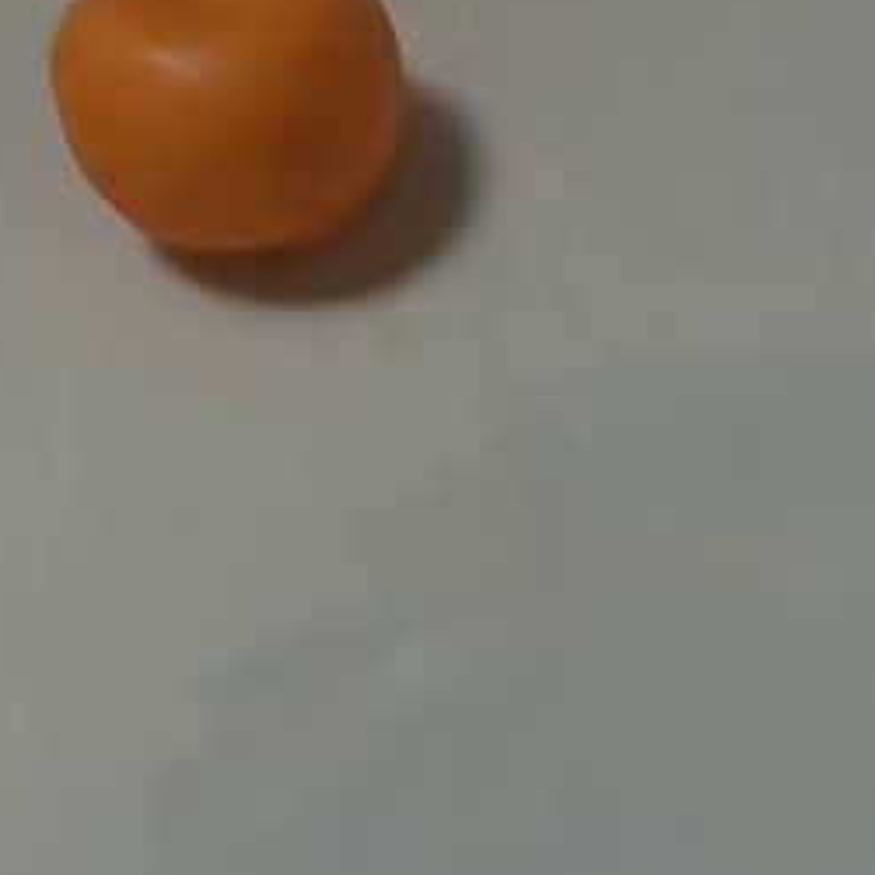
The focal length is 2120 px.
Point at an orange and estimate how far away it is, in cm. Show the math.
Position in the image: (232, 75)
Edges: (54, 84), (404, 84)
Size in pixels = 404 - 54 = 350 px
True size ~ 6.5 cm
Depth = focal length * true size / size in pixels = 2120 * 6.5 / 350 = 39.4 cm
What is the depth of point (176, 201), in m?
0.400
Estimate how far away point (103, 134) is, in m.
0.395
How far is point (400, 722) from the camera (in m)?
0.357
